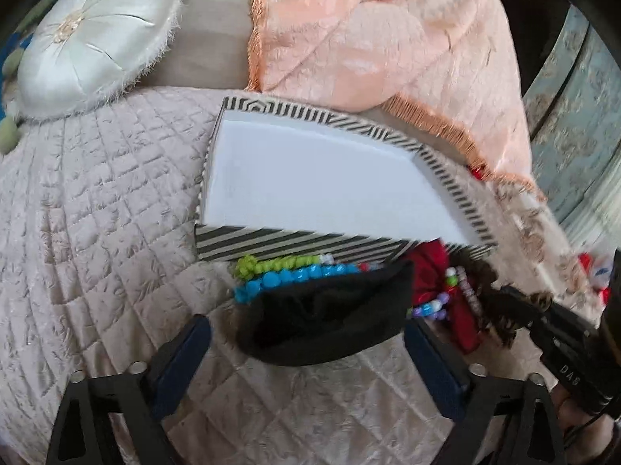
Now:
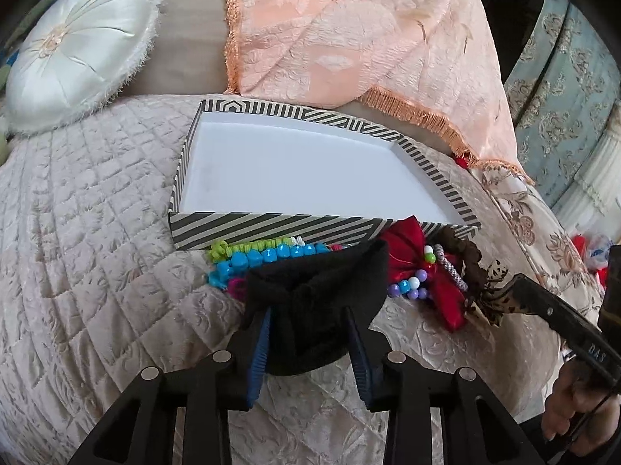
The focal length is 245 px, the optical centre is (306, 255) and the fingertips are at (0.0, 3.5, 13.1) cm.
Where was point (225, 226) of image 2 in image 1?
[255, 241]
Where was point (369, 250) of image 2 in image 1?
[398, 273]
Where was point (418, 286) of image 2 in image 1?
[439, 309]
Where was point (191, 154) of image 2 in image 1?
[214, 156]
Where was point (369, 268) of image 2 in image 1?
[394, 290]
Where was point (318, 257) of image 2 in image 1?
[348, 278]
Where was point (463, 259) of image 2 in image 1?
[479, 280]
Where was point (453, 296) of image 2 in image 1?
[470, 318]
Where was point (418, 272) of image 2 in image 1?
[441, 295]
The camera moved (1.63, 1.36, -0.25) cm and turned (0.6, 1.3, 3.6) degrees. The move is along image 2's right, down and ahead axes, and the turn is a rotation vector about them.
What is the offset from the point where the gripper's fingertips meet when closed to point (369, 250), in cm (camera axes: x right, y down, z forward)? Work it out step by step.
Same point in image 1: (398, 273)
Lens distortion: too large to triangulate
Depth ≈ 13.9 cm
Right of the camera = (x - centre x) · depth / focal length = (369 - 306) · 13.9 / 245 = 3.6 cm
Down from the camera = (y - centre y) · depth / focal length = (250 - 255) · 13.9 / 245 = -0.3 cm
From the fingertips = (right, down, depth) - fingertips = (3.6, -0.3, 13.9) - (0.0, 3.5, 13.1) = (3.6, -3.8, 0.8) cm
Is that point where the fingertips would close? no
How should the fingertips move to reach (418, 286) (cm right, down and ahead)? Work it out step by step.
Same point in image 1: (439, 309)
Lens distortion: too large to triangulate
Depth ≈ 16.9 cm
Right of the camera ≈ 8.4 cm
Down from the camera ≈ 2.4 cm
From the fingertips = (right, down, depth) - fingertips = (8.4, 2.4, 16.9) - (0.0, 3.5, 13.1) = (8.4, -1.1, 3.8) cm
Is that point where the fingertips would close? no
